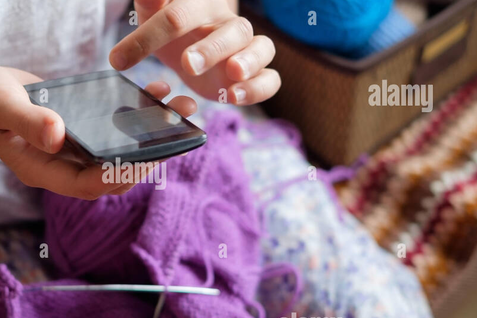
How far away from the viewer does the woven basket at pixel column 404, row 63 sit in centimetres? Around 96.2 cm.
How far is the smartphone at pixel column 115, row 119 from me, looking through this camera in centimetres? Around 67.0 cm.
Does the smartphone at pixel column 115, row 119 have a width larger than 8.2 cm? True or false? False.
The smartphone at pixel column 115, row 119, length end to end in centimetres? Around 11.7 cm.
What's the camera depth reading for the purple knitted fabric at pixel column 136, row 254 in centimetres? Around 77.5 cm.
